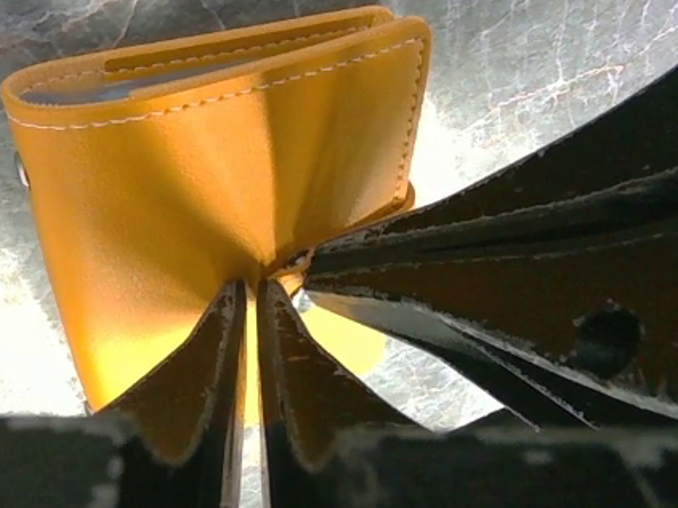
Question: Could you estimate how far the spot at pixel (154,80) is from the camera?
Answer: 0.114 meters

Question: From this vantage point, how far off is the spot at pixel (460,287)?
Answer: 0.104 meters

Question: Could you check which is nearer to the camera, the spot at pixel (260,133) or the spot at pixel (319,407)?
Answer: the spot at pixel (319,407)

Question: How far does the camera sit from the spot at pixel (26,63)?
Answer: 0.108 meters

Question: How far would I have to move to get from the spot at pixel (603,278) to the spot at pixel (460,287) in a straight line?
Answer: 0.025 meters

Question: the depth at the spot at pixel (571,305)?
Answer: 0.085 meters

Question: What depth does the camera see the spot at pixel (603,278) at?
Answer: 0.082 meters

